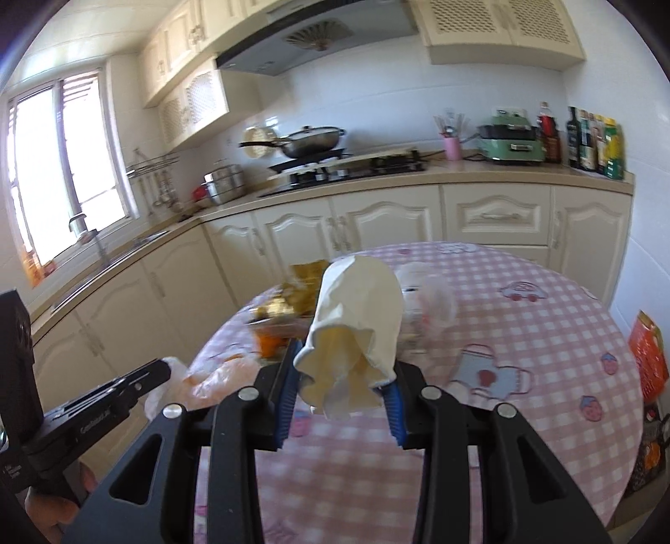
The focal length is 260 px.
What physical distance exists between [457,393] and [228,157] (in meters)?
2.007

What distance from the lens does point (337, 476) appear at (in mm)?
159

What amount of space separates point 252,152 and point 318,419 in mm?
1758

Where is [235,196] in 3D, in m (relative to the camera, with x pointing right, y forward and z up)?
(-0.677, 1.552, 0.551)

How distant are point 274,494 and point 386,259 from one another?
0.396m

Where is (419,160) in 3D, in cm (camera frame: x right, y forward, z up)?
(35.8, 100.5, 51.9)

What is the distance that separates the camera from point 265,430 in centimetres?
6.6

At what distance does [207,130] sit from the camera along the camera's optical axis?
1352 millimetres

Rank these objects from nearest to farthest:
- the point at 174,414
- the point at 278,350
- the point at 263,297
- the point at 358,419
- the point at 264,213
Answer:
the point at 174,414, the point at 358,419, the point at 278,350, the point at 263,297, the point at 264,213

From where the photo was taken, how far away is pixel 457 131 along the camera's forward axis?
3.376 feet

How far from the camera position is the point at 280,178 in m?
1.611

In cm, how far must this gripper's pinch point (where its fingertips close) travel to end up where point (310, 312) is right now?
12.4

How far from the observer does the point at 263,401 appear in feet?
0.251

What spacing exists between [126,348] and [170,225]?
39.15 inches

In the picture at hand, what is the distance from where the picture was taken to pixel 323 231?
3.371ft

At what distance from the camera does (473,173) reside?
27.10 inches

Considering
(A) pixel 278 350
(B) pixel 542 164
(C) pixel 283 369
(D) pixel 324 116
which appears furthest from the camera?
(D) pixel 324 116

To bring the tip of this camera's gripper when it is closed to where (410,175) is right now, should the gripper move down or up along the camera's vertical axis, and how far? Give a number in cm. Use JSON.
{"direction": "up", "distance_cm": 38.0}

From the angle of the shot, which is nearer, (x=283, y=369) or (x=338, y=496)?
(x=283, y=369)

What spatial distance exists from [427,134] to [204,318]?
157.3 centimetres

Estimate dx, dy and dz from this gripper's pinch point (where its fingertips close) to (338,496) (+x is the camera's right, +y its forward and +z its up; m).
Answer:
(-0.001, 0.014, -0.125)

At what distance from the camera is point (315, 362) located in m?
0.096

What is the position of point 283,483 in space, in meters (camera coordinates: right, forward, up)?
(-0.044, 0.157, -0.164)

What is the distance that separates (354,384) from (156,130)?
2.194 meters

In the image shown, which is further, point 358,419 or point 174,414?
point 358,419

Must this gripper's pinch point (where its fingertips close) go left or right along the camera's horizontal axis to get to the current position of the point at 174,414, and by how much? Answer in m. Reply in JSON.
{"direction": "left", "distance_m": 0.053}

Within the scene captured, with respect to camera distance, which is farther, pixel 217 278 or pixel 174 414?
pixel 217 278
